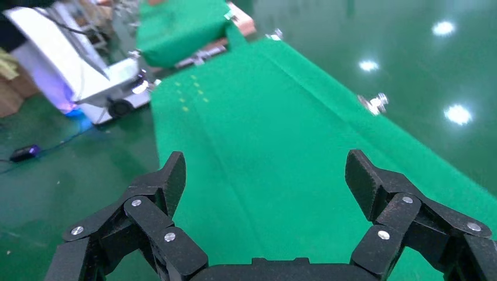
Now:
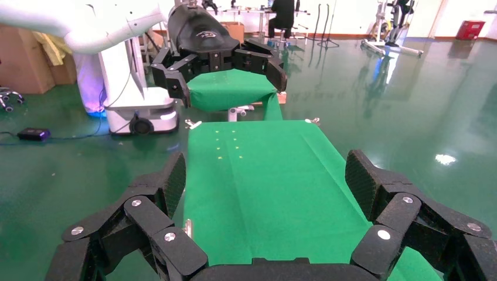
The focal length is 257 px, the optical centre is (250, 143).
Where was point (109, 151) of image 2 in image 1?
[100, 143]
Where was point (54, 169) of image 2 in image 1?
[57, 178]
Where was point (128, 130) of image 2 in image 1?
[109, 116]
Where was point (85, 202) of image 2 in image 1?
[96, 197]
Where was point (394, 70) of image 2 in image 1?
out of view
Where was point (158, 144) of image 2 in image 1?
[143, 118]
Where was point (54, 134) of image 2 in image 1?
[44, 146]
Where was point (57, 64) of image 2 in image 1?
[12, 77]
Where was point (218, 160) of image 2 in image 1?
[185, 113]
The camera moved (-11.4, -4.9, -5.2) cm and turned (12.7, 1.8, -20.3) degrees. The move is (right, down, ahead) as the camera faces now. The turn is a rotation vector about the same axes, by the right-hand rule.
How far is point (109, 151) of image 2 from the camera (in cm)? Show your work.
In image 1: (100, 143)
Lens distortion: small
Without the rotation = (100, 143) rotated by (-12.7, -1.8, 20.3) degrees = (88, 145)
Shift in x = 88 − 109 = -21 px
Pixels from centre = 88 − 250 = -162 px
Depth = (focal length × move right − pixels from centre × move ahead) ÷ shift = (257 × (-11.4) − (-162) × (-5.2)) ÷ (-21) = (-2929.8 − 842.4) ÷ (-21) = -3772.2 ÷ (-21) = 179.6 cm
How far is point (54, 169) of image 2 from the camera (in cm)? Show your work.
In image 1: (57, 178)
Lens distortion: small
Without the rotation = (57, 178) rotated by (-12.7, -1.8, 20.3) degrees = (29, 163)
Shift in x = 29 − 54 = -25 px
Pixels from centre = 29 − 250 = -221 px
Depth = (focal length × move right − pixels from centre × move ahead) ÷ shift = (257 × (-11.4) − (-221) × (-5.2)) ÷ (-25) = (-2929.8 − 1149.2) ÷ (-25) = -4079 ÷ (-25) = 163.2 cm
